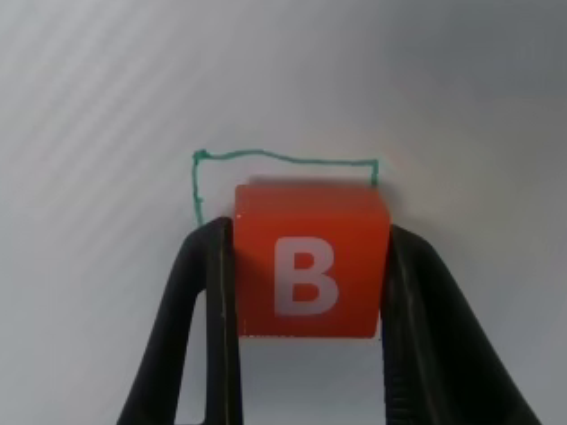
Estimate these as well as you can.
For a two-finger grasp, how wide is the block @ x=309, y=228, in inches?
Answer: My estimate is 1.2 inches.
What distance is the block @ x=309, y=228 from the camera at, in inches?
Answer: Roughly 4.5 inches.
